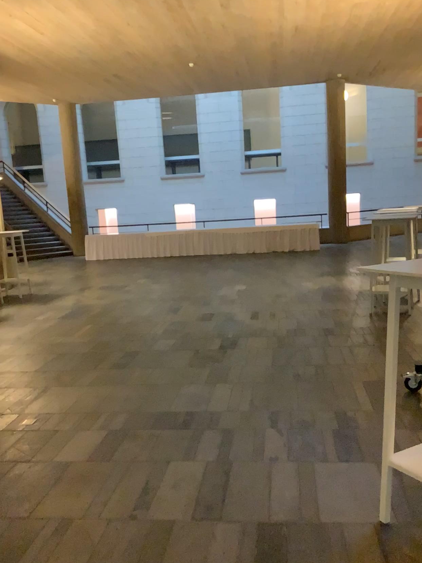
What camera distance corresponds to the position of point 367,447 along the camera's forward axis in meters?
3.16

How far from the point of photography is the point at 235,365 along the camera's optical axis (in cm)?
493

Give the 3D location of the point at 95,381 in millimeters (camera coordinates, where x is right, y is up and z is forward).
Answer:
(-996, -858, 4661)

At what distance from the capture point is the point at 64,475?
3.08 metres

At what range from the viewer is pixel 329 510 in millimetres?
2569

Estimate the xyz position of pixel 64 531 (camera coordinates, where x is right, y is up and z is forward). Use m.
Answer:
(-0.69, -1.18, 2.55)

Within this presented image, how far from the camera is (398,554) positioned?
2233 mm

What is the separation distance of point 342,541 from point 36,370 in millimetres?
3432

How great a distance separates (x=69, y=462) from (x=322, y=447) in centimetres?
151

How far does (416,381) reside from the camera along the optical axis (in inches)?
158

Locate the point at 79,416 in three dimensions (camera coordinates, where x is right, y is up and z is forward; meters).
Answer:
(-0.95, -0.98, 3.92)

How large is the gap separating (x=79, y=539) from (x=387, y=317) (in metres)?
1.70

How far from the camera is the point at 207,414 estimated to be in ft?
12.7

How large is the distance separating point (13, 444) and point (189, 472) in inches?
49.7

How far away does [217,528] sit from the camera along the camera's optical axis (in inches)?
97.8

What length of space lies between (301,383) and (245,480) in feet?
5.15

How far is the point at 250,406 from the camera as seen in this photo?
3953 millimetres
